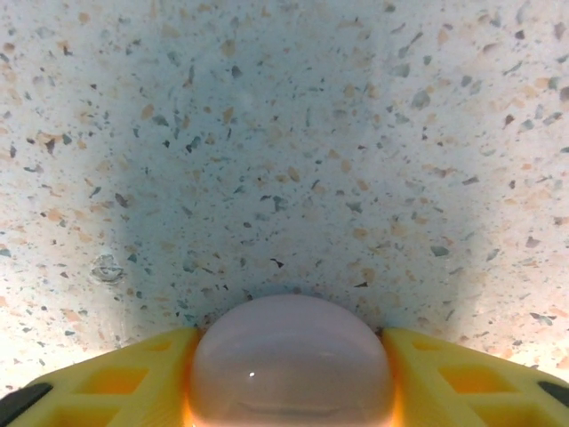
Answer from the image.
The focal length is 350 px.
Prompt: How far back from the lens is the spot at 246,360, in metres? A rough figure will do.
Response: about 0.07m

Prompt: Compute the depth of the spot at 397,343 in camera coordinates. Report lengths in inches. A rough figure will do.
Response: about 3in

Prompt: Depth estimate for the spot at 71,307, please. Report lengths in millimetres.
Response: about 91mm

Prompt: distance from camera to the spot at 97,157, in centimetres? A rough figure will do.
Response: about 8cm

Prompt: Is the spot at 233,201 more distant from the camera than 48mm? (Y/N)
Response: Y

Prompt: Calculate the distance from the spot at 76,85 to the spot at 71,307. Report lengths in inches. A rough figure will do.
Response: about 2in

